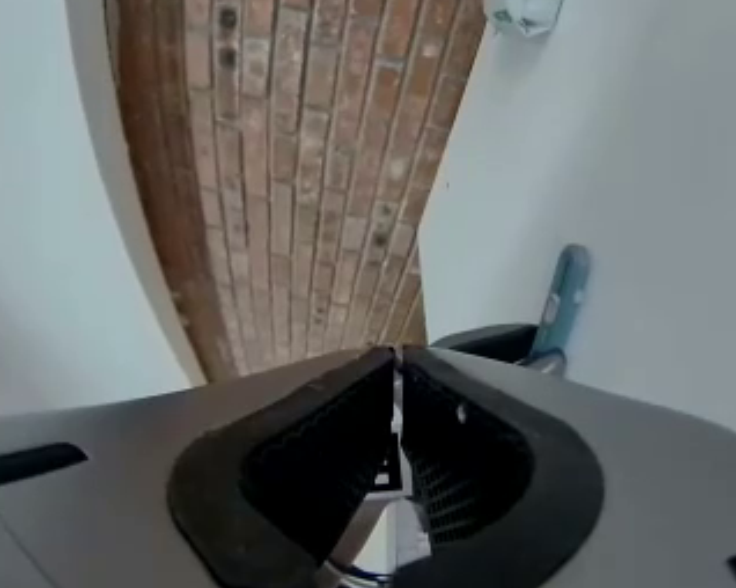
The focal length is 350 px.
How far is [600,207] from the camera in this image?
213 millimetres

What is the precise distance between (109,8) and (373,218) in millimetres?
687

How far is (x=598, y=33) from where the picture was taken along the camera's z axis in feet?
0.619

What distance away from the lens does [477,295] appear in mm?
425

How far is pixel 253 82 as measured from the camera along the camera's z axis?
1.728ft

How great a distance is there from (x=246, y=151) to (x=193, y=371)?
101.4cm

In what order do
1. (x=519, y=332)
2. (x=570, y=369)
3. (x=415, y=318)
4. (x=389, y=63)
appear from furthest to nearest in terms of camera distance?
(x=415, y=318), (x=389, y=63), (x=519, y=332), (x=570, y=369)

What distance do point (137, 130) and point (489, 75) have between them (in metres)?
0.706

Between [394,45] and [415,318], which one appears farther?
[415,318]

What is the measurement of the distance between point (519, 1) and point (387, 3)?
0.282 meters

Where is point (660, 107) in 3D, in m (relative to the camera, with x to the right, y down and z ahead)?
(0.178, -0.099, 0.149)

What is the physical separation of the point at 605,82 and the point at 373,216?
0.602 metres

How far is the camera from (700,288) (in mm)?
139

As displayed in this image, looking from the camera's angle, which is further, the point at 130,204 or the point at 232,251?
the point at 232,251

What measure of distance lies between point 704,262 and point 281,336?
1212 mm

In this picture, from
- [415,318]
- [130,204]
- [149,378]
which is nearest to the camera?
[130,204]

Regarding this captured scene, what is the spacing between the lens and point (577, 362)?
0.238 meters

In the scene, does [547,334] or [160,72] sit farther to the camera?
[160,72]

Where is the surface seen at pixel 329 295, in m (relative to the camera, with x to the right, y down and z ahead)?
(-0.109, 0.005, 1.024)

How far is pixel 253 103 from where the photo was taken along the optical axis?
22.05 inches

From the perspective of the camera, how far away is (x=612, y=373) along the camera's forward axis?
20.3 centimetres

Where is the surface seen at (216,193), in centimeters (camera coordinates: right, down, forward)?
(-34.9, -21.3, 74.2)

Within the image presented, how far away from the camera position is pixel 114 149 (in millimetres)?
563
